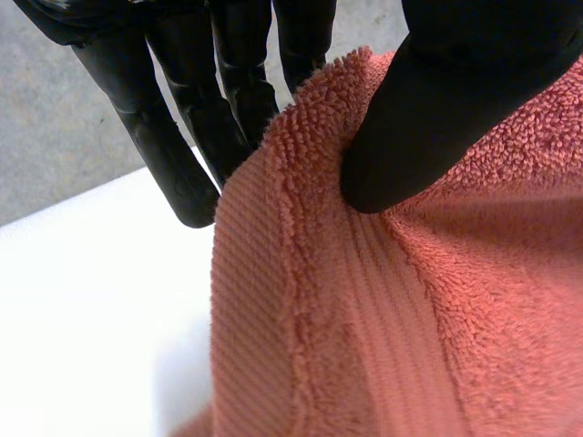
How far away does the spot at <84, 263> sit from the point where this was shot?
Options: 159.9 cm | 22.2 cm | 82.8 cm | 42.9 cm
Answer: 42.9 cm
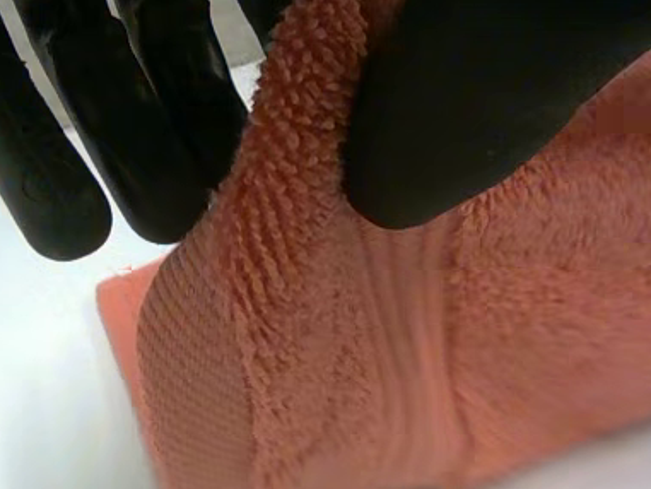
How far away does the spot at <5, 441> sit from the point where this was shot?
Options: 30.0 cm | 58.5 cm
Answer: 30.0 cm
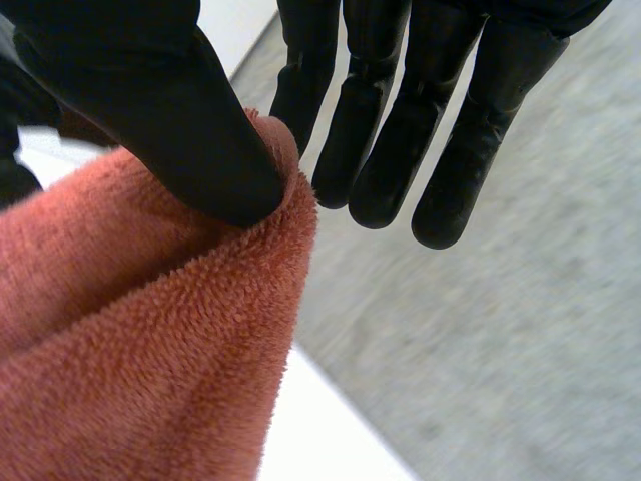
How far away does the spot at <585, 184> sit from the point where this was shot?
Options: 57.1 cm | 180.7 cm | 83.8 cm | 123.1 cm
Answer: 57.1 cm
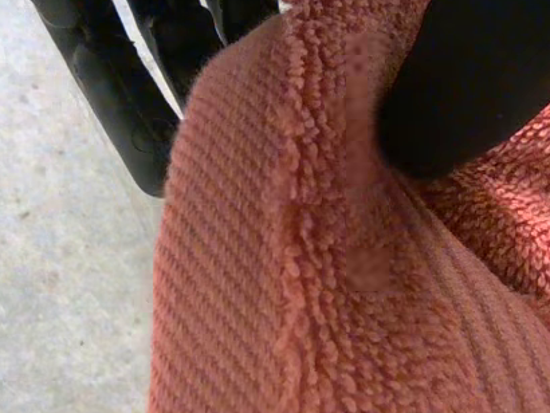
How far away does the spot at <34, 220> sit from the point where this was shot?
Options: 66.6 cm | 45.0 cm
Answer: 66.6 cm
